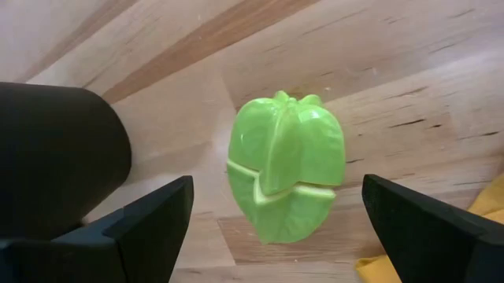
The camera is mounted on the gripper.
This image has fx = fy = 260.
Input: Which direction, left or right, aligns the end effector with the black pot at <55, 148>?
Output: left
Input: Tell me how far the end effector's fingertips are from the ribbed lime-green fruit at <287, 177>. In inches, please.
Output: 0.3 in
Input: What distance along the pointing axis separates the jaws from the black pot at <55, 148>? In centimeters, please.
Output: 2.3 cm
